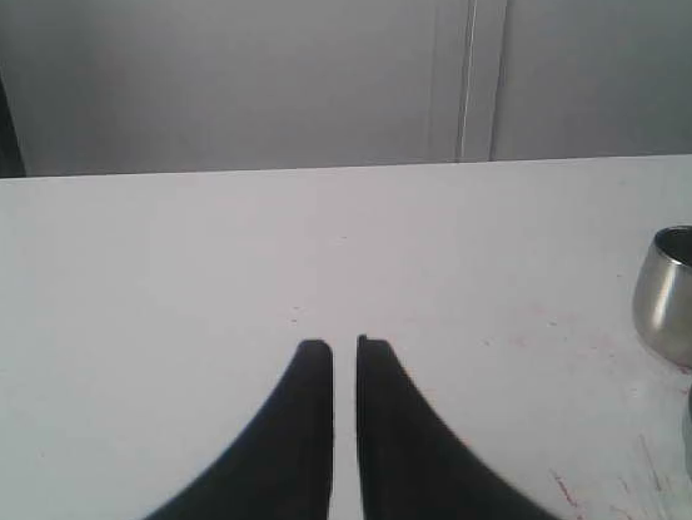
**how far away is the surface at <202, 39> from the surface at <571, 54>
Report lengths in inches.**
~22.2 in

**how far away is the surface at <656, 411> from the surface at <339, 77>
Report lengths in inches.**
~27.3 in

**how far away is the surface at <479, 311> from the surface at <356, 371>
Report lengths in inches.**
~15.5 in

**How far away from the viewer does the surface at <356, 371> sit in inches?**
~3.8 in

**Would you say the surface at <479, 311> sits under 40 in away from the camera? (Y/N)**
Y

